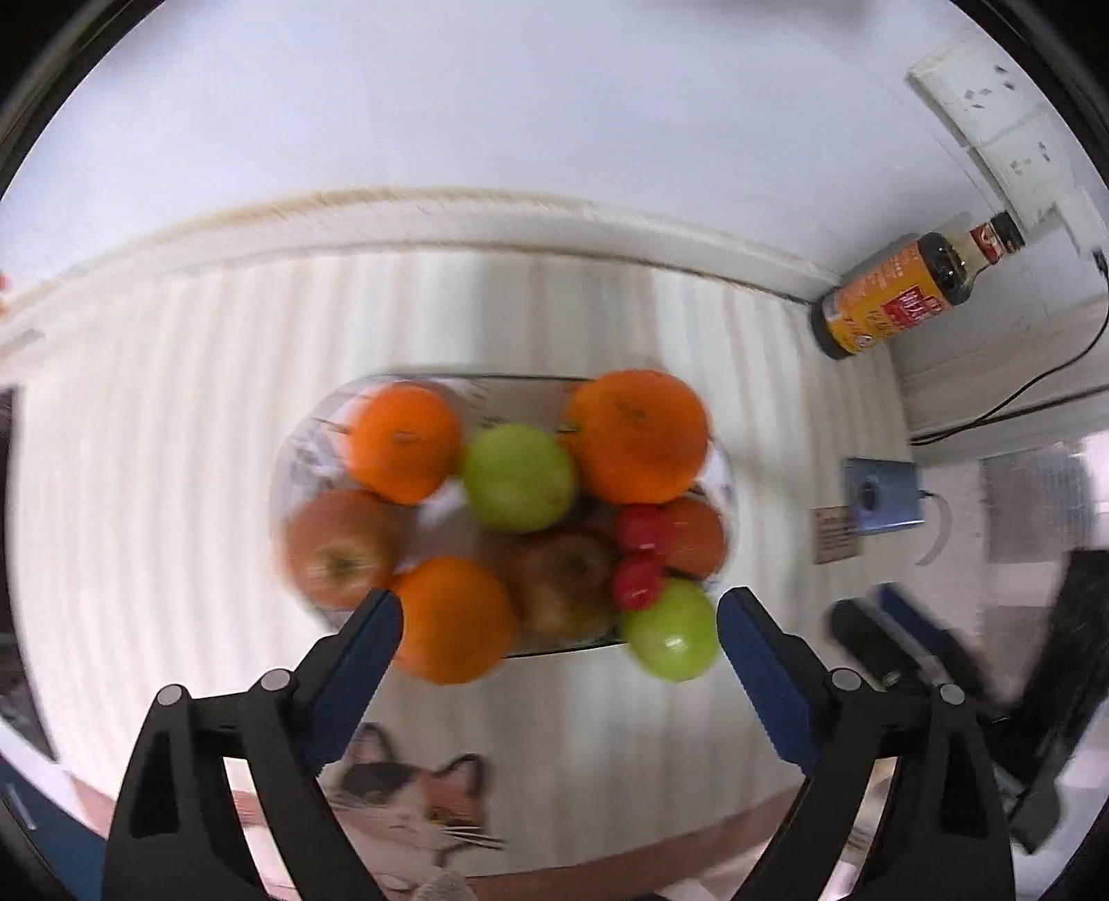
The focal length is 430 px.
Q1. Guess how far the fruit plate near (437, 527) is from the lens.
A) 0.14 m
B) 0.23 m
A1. B

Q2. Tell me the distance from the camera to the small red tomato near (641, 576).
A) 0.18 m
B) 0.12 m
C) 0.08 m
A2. A

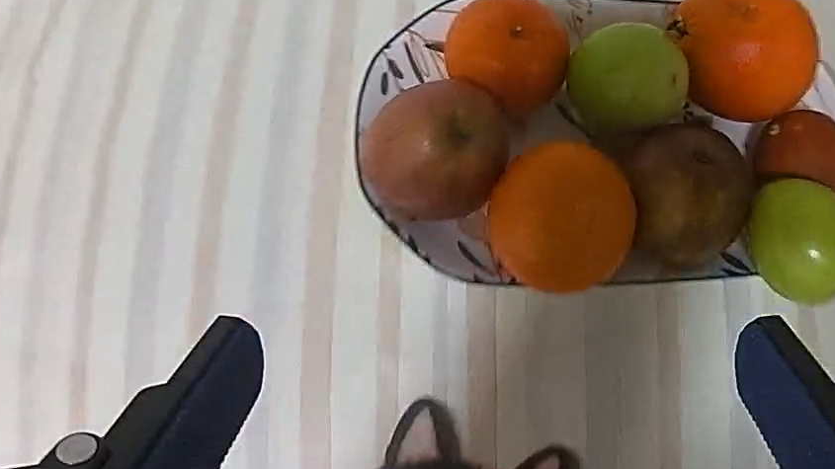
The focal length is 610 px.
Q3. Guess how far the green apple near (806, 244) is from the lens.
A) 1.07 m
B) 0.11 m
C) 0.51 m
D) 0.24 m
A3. D

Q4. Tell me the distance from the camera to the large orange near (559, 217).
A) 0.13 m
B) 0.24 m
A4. B

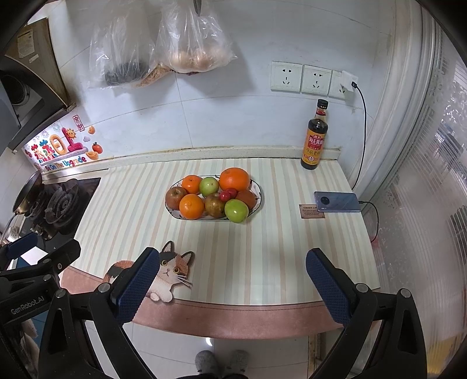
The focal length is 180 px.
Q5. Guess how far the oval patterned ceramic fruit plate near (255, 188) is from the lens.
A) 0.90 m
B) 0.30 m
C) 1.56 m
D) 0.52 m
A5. D

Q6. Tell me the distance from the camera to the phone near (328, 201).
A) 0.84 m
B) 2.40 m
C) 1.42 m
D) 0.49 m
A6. D

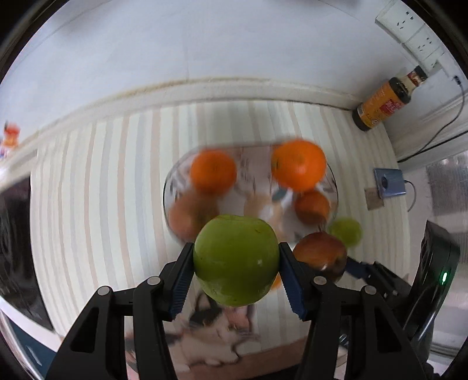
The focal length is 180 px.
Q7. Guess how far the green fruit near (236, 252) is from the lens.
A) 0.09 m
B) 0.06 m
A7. A

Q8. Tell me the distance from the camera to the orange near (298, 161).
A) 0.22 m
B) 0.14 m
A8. A

